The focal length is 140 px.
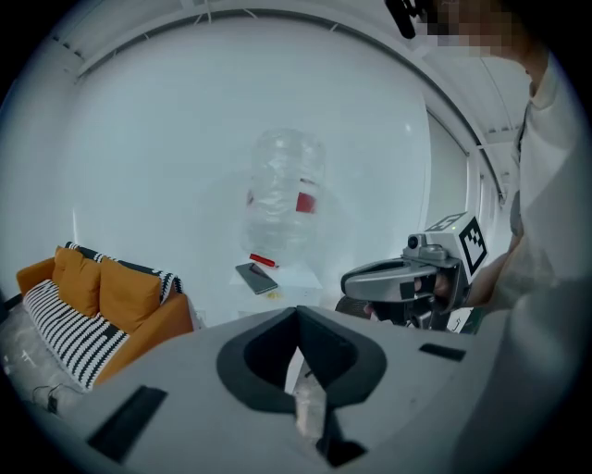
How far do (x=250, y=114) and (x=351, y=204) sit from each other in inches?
29.07

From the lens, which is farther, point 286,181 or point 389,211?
point 389,211

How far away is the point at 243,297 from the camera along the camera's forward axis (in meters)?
0.395

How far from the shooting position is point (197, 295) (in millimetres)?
688

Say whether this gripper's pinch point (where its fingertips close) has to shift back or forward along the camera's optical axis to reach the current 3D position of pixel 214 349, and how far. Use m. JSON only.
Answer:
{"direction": "back", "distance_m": 0.066}

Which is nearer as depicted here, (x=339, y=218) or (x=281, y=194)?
(x=281, y=194)

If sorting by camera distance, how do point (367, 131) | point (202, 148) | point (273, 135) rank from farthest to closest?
point (367, 131) > point (202, 148) > point (273, 135)

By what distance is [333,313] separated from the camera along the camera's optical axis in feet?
0.292

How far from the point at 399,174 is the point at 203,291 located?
1.422 metres

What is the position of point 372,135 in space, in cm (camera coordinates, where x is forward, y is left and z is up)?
(68.6, -47.8, 62.8)

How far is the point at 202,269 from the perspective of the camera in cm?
67.0

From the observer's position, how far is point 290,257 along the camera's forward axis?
0.477 meters

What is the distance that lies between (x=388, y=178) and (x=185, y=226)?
1220 millimetres

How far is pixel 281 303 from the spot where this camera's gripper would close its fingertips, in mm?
352

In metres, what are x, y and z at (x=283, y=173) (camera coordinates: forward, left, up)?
(0.385, 0.034, 0.185)

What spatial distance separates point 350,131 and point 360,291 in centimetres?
88.6

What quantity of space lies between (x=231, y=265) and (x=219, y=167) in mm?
506

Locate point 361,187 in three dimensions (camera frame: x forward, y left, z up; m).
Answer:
(0.732, -0.379, 0.284)

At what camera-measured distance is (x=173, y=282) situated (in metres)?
0.639

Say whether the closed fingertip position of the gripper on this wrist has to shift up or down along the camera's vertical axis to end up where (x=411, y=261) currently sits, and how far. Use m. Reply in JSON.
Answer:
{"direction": "up", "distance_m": 0.021}

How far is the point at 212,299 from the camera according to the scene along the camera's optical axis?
70.6cm

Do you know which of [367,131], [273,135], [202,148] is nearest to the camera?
[273,135]

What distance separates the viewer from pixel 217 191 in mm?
620

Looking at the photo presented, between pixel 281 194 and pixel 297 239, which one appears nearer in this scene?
pixel 281 194

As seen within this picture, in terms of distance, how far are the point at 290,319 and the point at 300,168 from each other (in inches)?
15.75

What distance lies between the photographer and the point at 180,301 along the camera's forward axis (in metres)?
0.619

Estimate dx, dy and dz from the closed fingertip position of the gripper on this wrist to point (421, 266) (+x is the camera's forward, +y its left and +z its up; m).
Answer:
(0.019, -0.140, 0.019)
